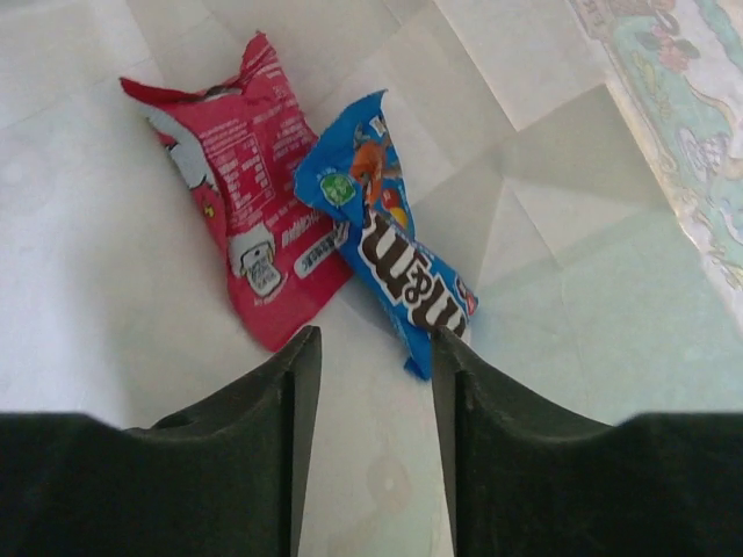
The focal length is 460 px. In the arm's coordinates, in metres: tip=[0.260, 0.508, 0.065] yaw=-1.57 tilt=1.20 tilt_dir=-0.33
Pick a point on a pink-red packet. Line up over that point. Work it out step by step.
Pink-red packet: pixel (290, 283)
Spot straight below the gripper: (300, 340)
Offset right in the picture ≈ -0.007 m
Offset up in the picture ≈ 0.022 m
Picture right, in the arm's axes = (cos(yaw), sin(yaw)) = (cos(-1.57), sin(-1.57)) = (0.001, -1.000)
Picture up, in the arm's axes = (-sin(yaw), cos(yaw)) = (1.000, 0.001)
Move = offset right × picture right + offset up × picture up = -0.007 × (0.001, -1.000) + 0.022 × (1.000, 0.001) = (0.022, 0.007) m
Target = tip + move = (0.260, 0.508) + (0.022, 0.007) = (0.282, 0.515) m
Distance to move = √(0.022² + 0.007²) = 0.023 m
Already lined up (within 0.02 m)? 0.023 ≥ 0.02, so no
